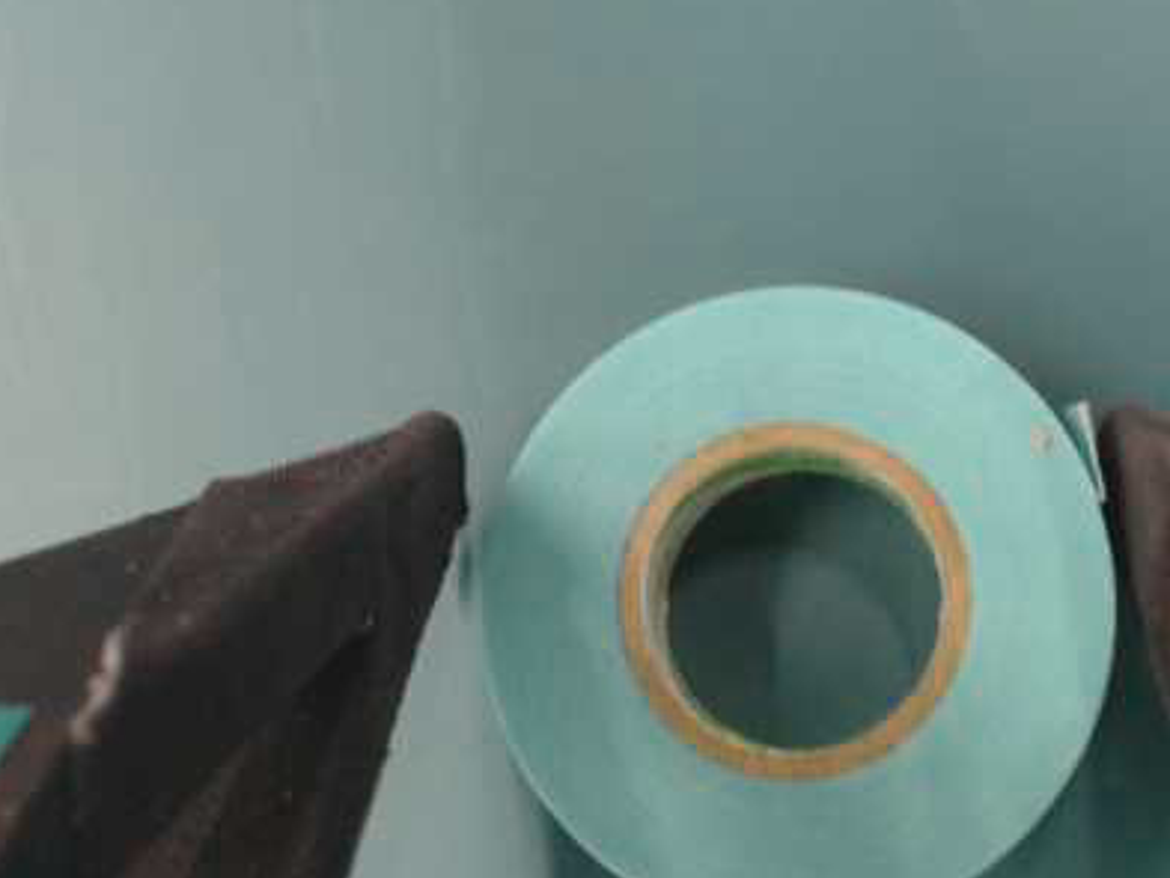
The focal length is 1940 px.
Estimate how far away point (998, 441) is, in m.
0.162
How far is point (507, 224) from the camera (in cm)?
18.3
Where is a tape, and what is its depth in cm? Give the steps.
Location: (754, 385)
Endpoints: (488, 671), (1104, 548)
Span in pixels = sqrt((1104 - 488)^2 + (671 - 548)^2) = 628 px
Actual span: about 5.2 cm
Depth = focal length * actual span / span in pixels = 1940 * 5.2 / 628 = 16.1 cm
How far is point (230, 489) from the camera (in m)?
0.127
